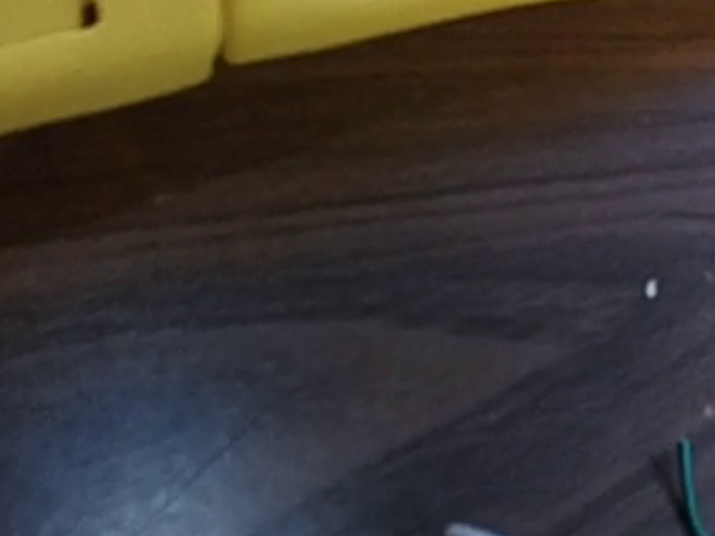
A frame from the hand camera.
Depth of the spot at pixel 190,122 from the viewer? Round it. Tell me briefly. Roughly 13 cm from the viewpoint.
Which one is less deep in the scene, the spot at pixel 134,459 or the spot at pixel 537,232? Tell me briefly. The spot at pixel 134,459, it seems.
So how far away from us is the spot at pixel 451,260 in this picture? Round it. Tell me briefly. About 13 cm.
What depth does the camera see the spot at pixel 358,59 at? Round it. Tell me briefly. Somewhere near 15 cm.
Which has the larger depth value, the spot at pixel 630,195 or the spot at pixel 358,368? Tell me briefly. It would be the spot at pixel 630,195.
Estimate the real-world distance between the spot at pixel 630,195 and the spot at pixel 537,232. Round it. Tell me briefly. 3 cm
